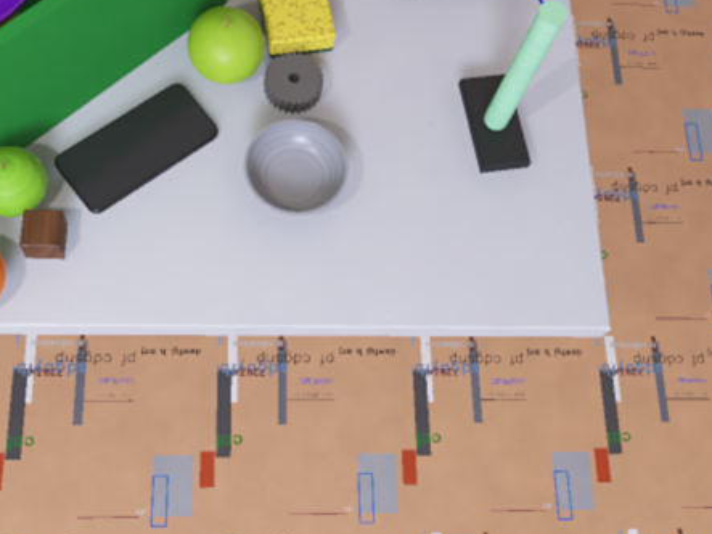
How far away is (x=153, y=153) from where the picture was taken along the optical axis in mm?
969

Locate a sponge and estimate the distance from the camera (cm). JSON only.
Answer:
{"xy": [293, 4], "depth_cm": 101.8}

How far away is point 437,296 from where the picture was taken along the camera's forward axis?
0.966 meters

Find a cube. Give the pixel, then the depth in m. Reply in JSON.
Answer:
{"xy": [44, 234], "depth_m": 0.902}

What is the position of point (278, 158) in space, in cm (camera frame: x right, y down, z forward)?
(-7.5, -10.5, 98.9)

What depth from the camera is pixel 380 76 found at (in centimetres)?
103.7

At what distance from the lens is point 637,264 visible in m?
1.949

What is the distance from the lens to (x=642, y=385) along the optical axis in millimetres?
1870

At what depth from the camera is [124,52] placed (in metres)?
0.964

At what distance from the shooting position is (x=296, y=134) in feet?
3.242

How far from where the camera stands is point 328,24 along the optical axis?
1.015 meters
